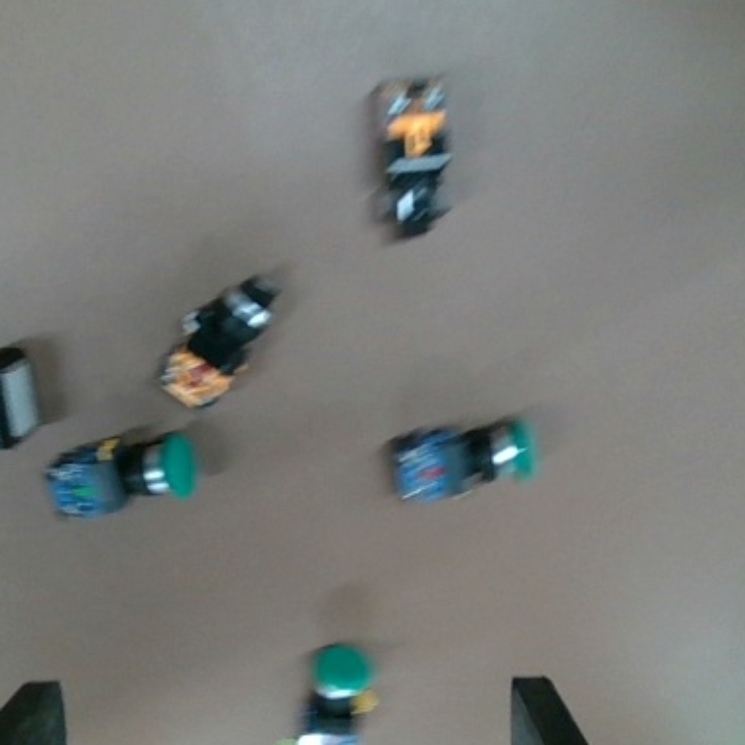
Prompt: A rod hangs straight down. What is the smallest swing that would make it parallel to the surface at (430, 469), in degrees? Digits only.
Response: 81

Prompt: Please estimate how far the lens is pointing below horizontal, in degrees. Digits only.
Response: 71

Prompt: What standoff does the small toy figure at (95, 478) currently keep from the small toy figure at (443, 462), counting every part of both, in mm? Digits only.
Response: 113

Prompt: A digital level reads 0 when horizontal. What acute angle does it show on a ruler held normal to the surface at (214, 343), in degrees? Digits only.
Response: 81

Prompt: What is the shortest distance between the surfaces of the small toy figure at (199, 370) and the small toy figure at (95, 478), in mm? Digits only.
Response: 22

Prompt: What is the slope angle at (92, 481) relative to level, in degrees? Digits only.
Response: 8

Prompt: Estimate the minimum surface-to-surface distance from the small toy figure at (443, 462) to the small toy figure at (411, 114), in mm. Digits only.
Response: 113

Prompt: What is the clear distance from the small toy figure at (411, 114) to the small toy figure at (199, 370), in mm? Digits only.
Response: 69

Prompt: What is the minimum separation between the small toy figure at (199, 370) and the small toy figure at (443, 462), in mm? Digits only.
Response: 97

